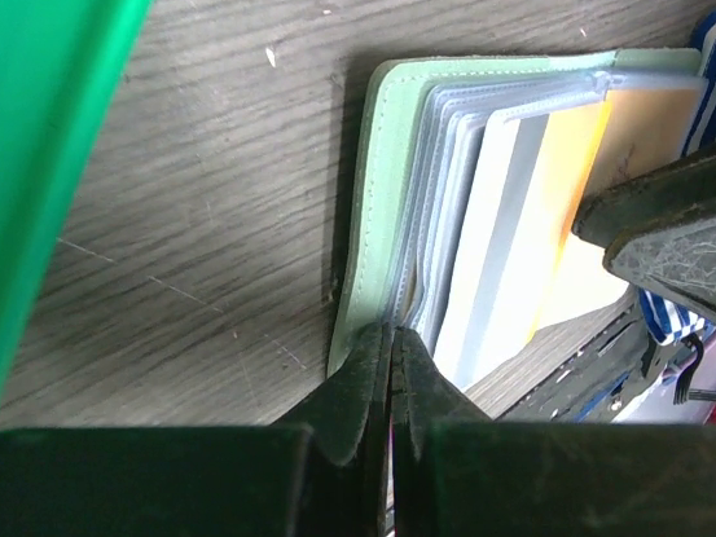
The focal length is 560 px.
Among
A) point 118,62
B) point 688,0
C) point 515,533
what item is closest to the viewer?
point 515,533

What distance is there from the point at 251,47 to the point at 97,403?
0.071 metres

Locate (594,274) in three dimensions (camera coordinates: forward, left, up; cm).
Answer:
(21.0, -9.2, -0.2)

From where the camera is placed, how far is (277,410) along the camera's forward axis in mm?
143

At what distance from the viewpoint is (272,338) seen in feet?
0.426

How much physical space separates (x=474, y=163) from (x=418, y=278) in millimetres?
32

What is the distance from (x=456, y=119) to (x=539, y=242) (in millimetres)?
65

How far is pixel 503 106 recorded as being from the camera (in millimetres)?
132

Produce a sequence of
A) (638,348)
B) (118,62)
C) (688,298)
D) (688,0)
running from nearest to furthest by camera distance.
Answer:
(118,62) < (688,298) < (688,0) < (638,348)

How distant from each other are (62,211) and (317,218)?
2.65 inches

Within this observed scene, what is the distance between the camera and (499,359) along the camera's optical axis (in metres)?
0.196

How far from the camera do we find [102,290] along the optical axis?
3.88 inches

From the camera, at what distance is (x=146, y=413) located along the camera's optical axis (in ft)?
0.383

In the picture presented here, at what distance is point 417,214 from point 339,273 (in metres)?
0.023

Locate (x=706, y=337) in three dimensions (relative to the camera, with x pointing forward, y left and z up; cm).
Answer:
(40.8, -26.7, -5.3)

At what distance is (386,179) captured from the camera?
12.4 centimetres

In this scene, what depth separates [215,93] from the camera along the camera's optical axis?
95mm

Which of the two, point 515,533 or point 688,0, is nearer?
point 515,533

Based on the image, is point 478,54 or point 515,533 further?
point 478,54

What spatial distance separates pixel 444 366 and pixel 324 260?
0.064 metres

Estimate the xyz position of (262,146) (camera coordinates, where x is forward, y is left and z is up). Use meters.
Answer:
(0.105, 0.018, 0.023)

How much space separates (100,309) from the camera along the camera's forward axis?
100 mm

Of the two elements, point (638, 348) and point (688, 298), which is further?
point (638, 348)
